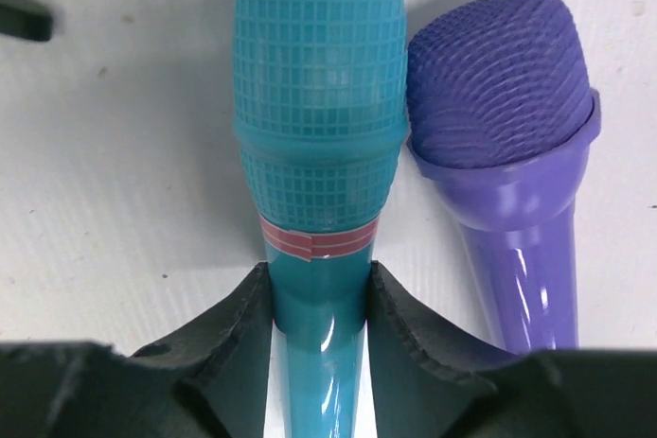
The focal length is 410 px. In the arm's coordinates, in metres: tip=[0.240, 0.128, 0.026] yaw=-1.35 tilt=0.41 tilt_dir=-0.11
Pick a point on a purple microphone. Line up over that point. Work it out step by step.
Purple microphone: pixel (504, 104)
Where the gripper would land: (321, 270)
Offset right in the image ≈ 0.044 m
Offset up in the image ≈ 0.063 m
Image right, in the arm's axes = (cos(yaw), sin(yaw)) = (cos(-1.35), sin(-1.35)) = (0.219, -0.976)
Image up, in the arm's axes = (-sin(yaw), cos(yaw)) = (0.976, 0.219)
Move = offset right · image right + offset up · image up = 0.044 · (0.219, -0.976) + 0.063 · (0.976, 0.219) = (0.071, -0.029) m
Target = tip + move = (0.240, 0.128) + (0.071, -0.029) = (0.311, 0.099) m
Length of the move = √(0.071² + (-0.029)²) = 0.077 m
Lined up to begin with (within 0.02 m)? 0.077 ≥ 0.02, so no
